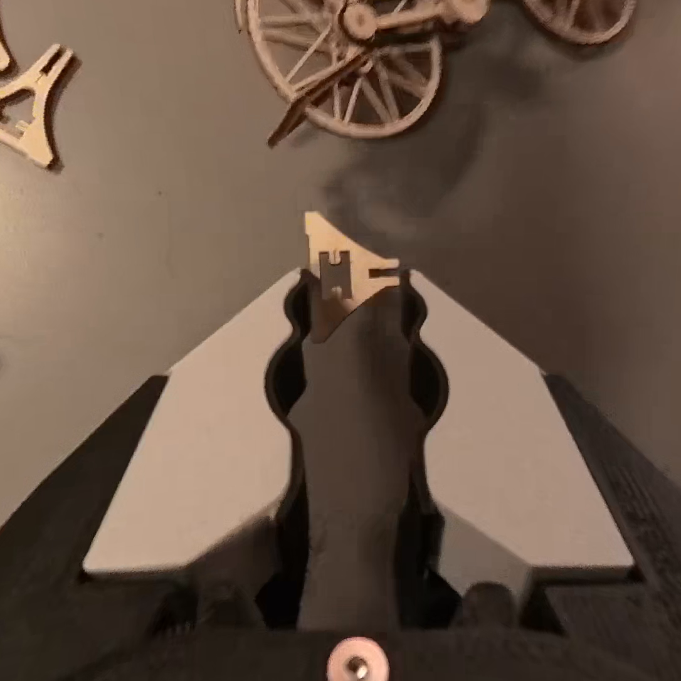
Prompt: closer to camera: the surface at (658,264) or the surface at (323,496)? Answer in JSON.
Response: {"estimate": "surface at (323,496)"}

Prompt: closer to camera: the surface at (641,613) or the surface at (112,372)? Answer in JSON.
Response: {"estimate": "surface at (641,613)"}

Prompt: Depth to the surface at (476,165), please. In metres, please. Answer in JSON.
Response: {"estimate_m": 0.189}

Prompt: Please compute the straight-line distance between the surface at (476,165) and the surface at (641,613). In metres, please. Answer in JSON.
Response: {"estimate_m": 0.165}

Prompt: Distance of the surface at (610,298) from the lens? In metres, please. Answer in JSON.
Response: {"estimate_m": 0.185}

